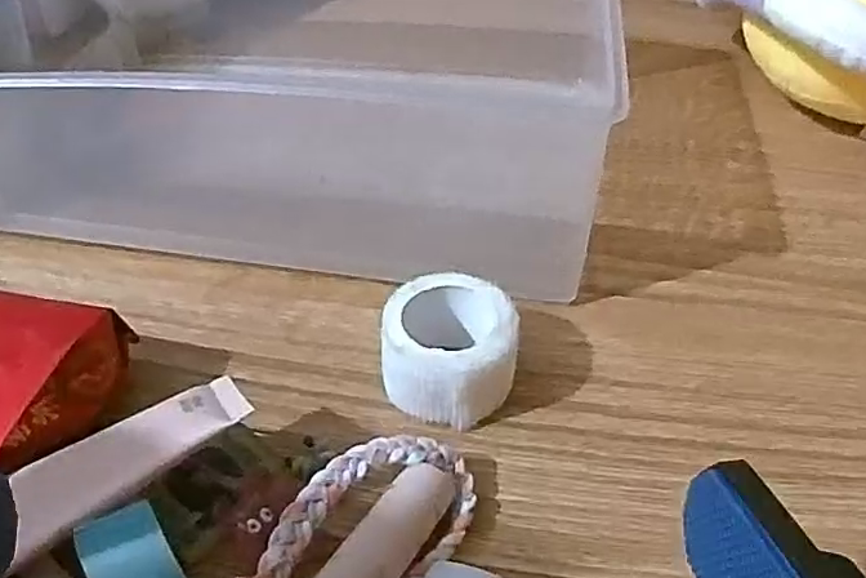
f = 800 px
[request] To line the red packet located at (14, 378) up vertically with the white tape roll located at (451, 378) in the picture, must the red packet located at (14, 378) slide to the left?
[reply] no
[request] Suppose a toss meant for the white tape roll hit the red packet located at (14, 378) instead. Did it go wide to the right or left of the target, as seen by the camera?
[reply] left
